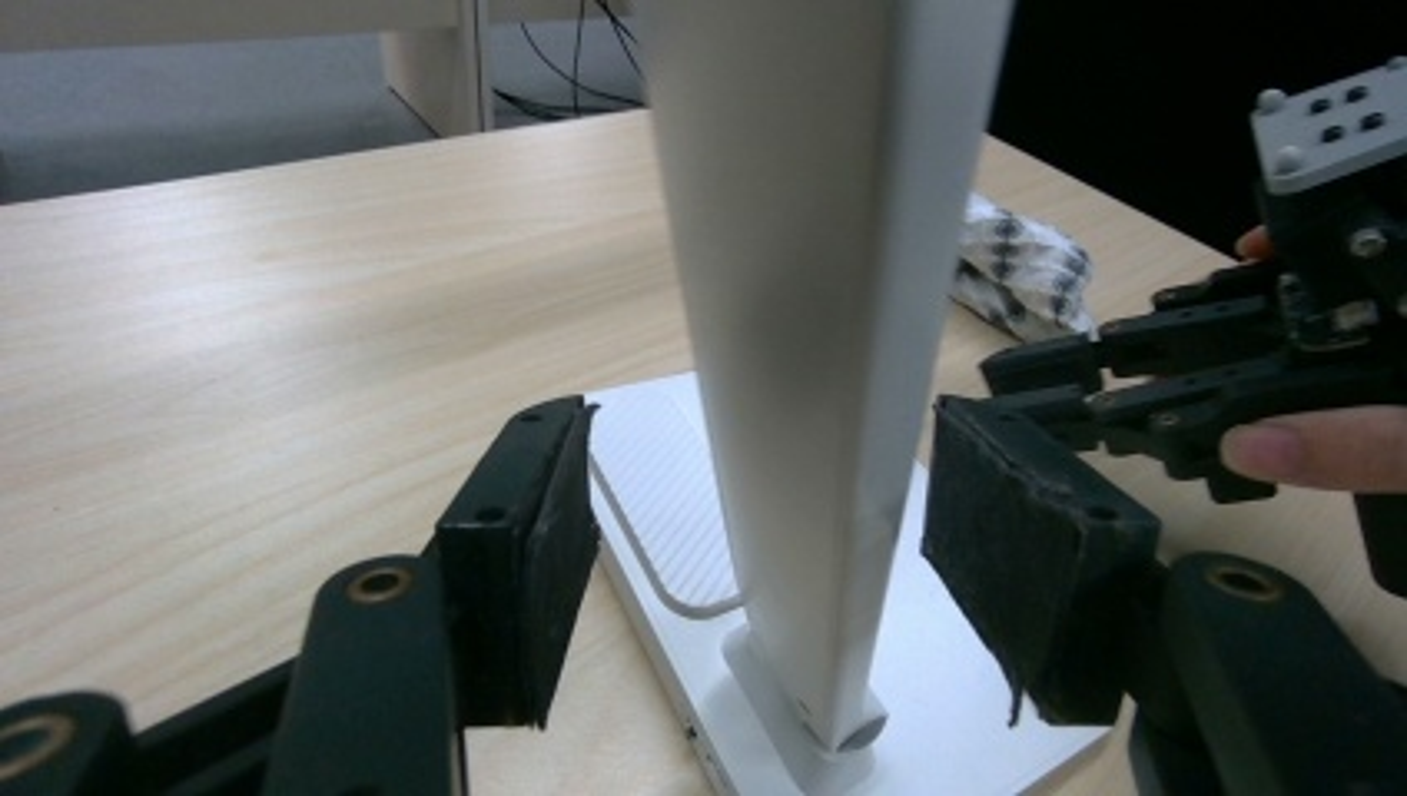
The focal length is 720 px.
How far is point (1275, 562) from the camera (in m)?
0.274
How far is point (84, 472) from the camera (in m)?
0.226
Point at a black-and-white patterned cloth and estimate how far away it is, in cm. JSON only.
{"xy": [1023, 270], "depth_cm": 33.4}
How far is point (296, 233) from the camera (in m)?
0.337
